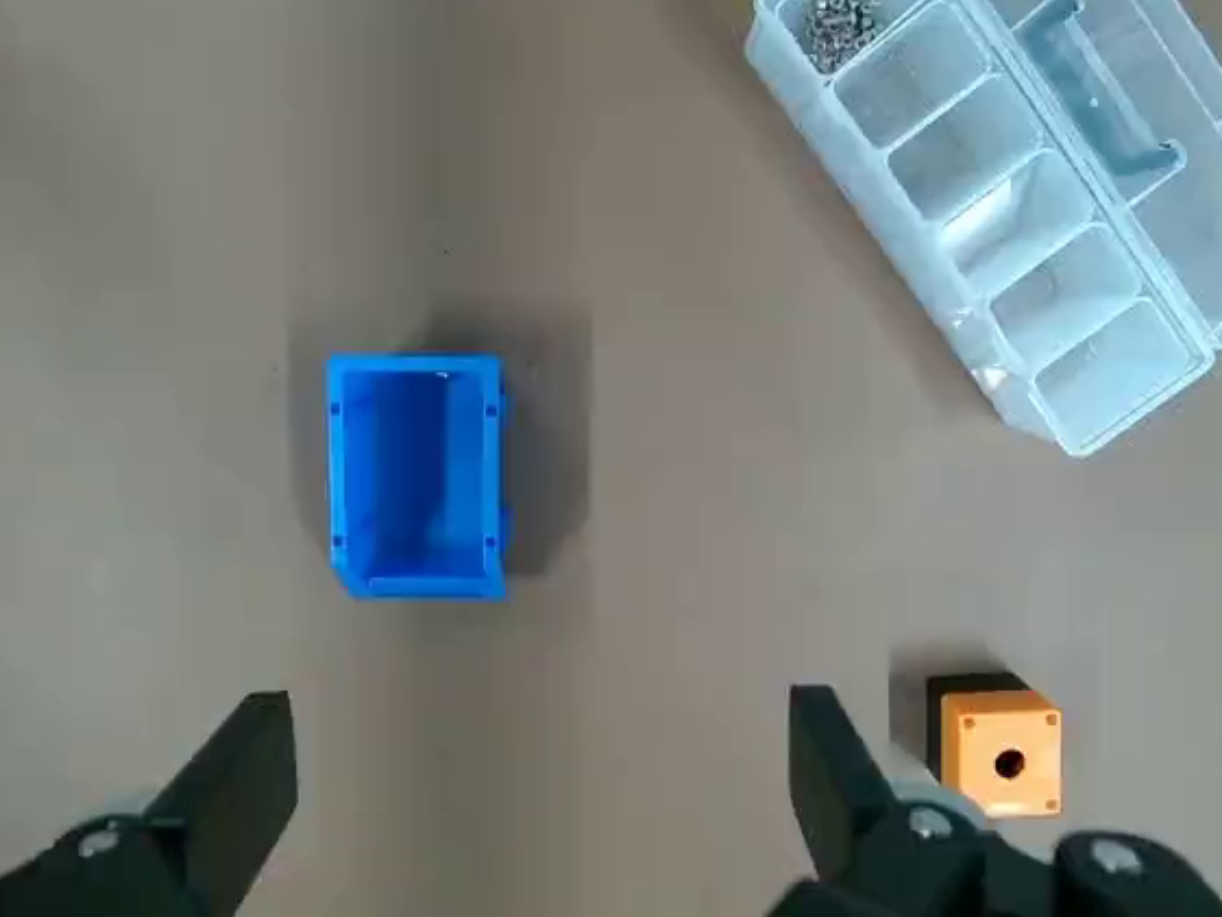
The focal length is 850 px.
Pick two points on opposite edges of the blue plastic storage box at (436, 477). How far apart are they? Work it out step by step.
True size ≈ 11.5 cm
Endpoints: (327, 477), (502, 477)
Size in pixels = 502 − 327 = 175 px
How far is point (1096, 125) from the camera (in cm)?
55.4
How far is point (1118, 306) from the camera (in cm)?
52.5
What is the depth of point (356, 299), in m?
0.627
